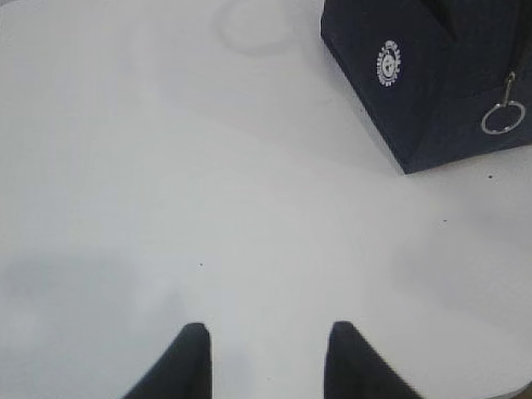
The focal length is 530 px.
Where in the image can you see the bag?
(440, 75)

